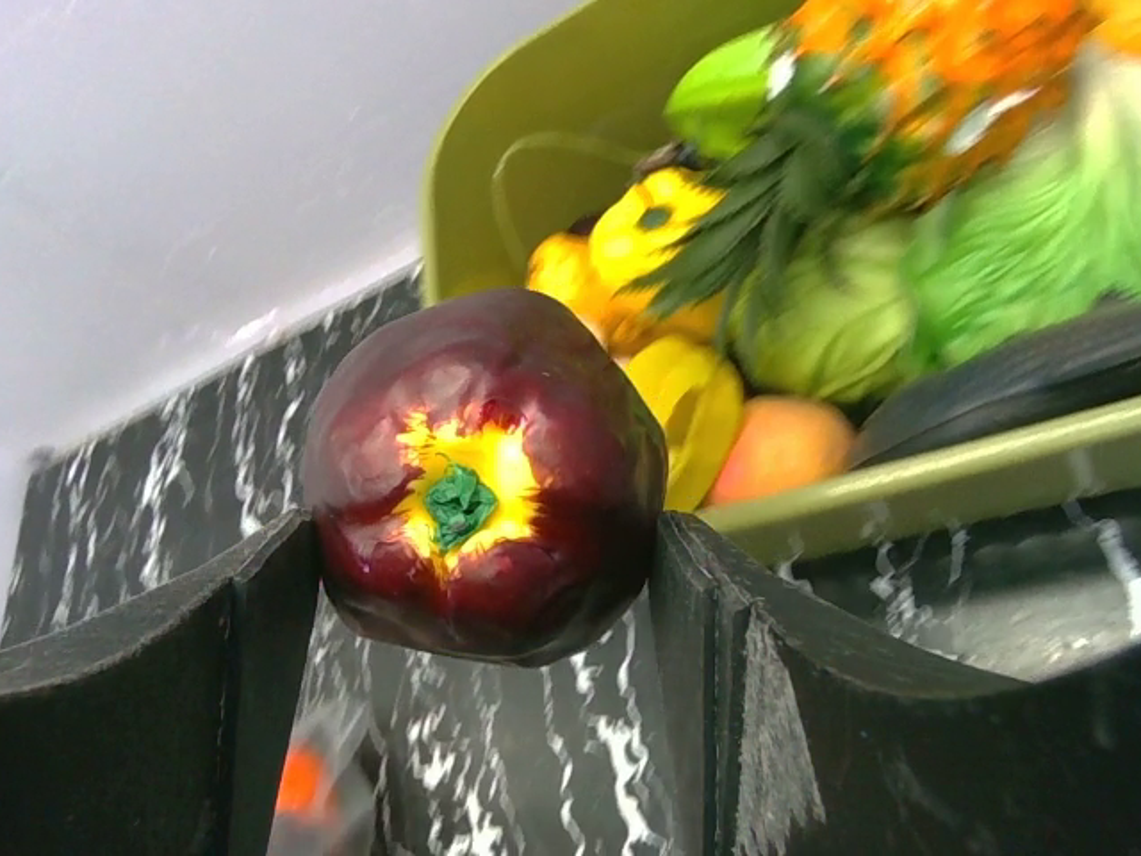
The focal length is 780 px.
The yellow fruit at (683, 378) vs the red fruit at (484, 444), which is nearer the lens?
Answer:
red fruit
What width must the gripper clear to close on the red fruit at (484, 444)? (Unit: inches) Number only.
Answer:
2.4
